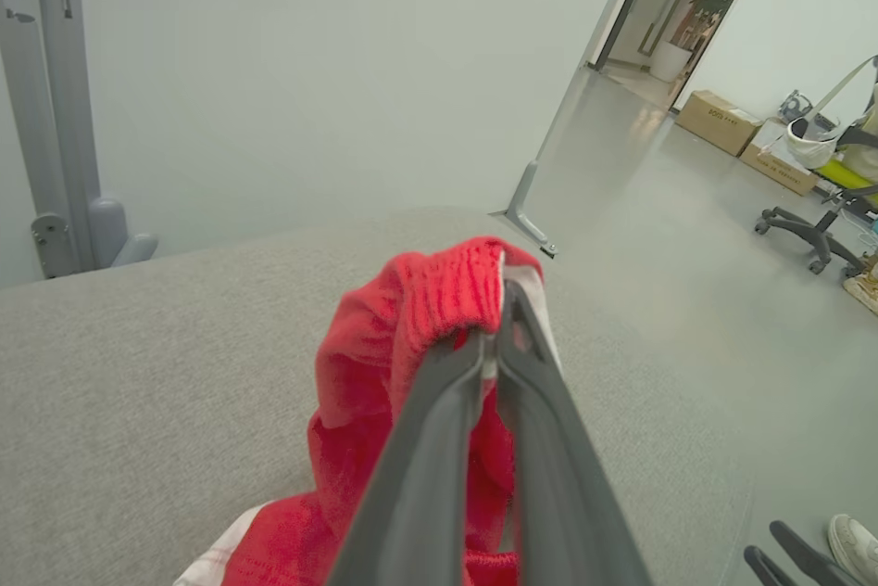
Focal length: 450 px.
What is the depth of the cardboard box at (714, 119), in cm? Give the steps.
Real size ~ 52.8 cm
Endpoints: (686, 103), (750, 140)
Size in the image = sqrt((750 - 686)**2 + (140 - 103)**2) = 74 px
Depth = focal length * real size / size in the image = 450 * 52.8 / 74 = 321.1 cm
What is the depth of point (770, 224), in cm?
204.2
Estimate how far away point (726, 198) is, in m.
2.39
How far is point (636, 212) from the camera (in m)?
1.90
